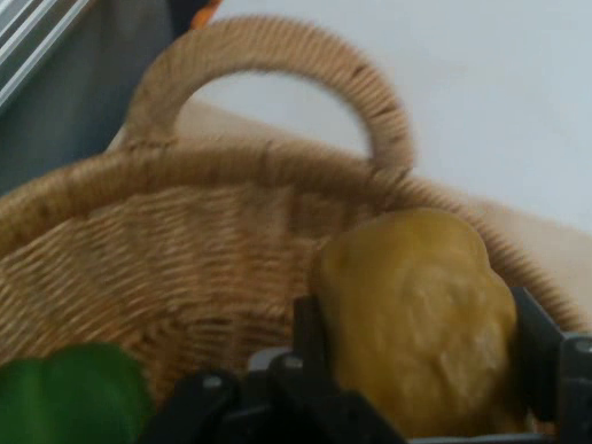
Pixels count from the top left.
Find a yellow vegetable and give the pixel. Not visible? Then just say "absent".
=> (411,316)
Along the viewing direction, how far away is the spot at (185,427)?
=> 4.7 in
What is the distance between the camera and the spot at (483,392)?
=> 6.0 in
